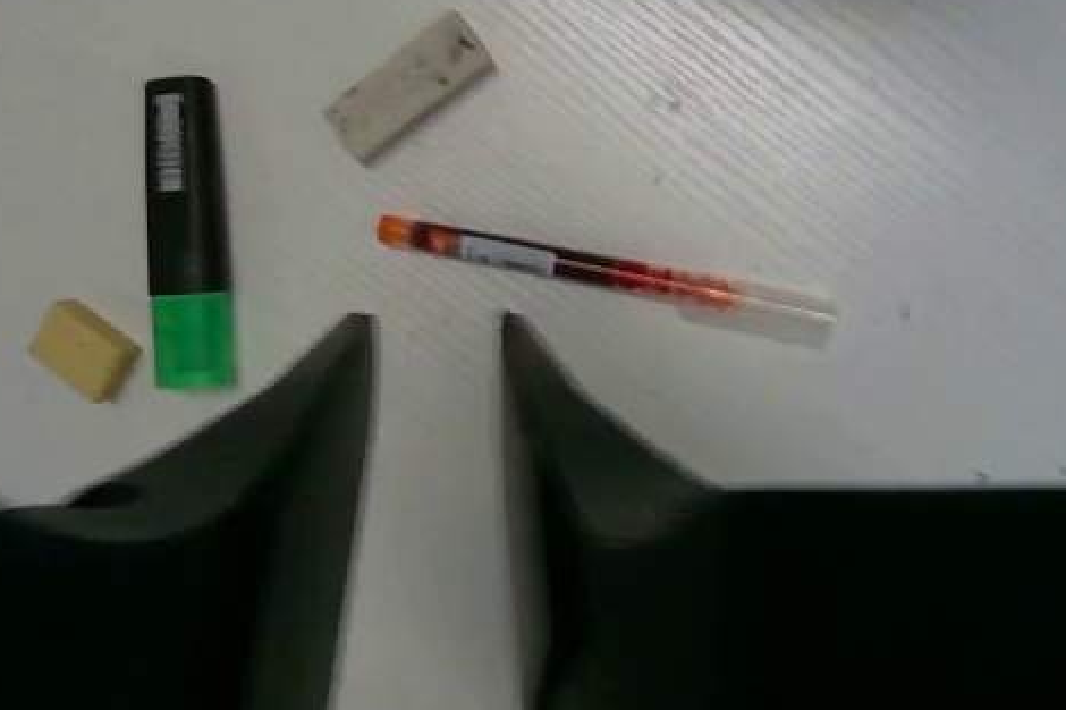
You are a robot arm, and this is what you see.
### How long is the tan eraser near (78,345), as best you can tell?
1.4 inches

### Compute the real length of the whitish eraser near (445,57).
2.1 inches

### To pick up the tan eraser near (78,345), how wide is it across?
0.9 inches

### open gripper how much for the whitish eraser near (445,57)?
0.8 inches

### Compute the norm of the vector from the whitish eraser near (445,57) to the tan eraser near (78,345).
6.4 inches

